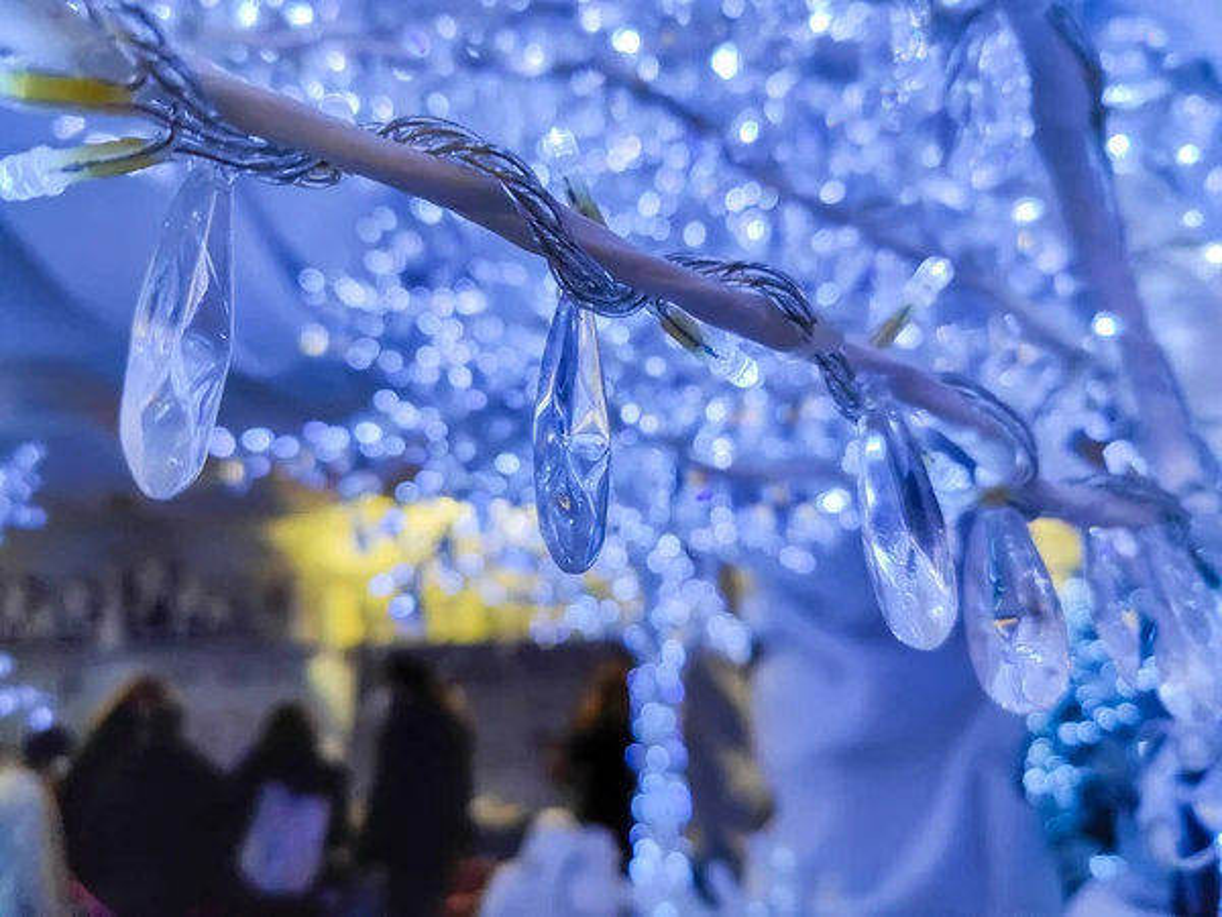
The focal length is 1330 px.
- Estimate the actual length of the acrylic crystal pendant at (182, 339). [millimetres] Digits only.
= 53
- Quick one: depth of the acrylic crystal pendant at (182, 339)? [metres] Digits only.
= 0.210
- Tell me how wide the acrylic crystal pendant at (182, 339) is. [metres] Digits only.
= 0.016
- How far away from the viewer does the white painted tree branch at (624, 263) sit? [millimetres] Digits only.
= 217
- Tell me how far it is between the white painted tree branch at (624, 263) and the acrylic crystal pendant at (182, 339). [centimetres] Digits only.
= 7.2
